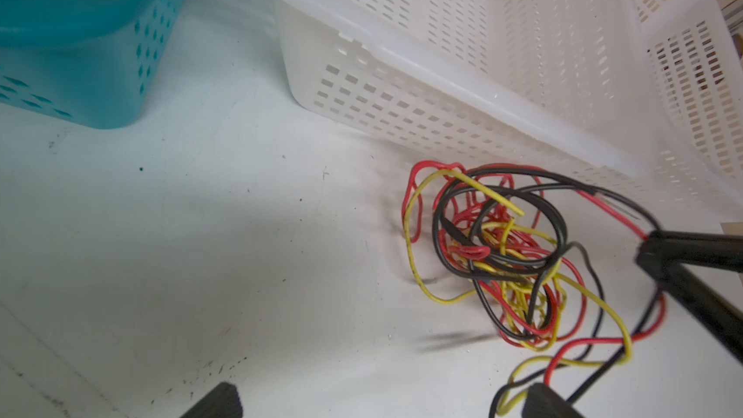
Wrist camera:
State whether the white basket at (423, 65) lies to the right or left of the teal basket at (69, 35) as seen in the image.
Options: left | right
right

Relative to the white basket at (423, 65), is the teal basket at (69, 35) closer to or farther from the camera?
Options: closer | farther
closer

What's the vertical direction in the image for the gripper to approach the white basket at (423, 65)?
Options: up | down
up

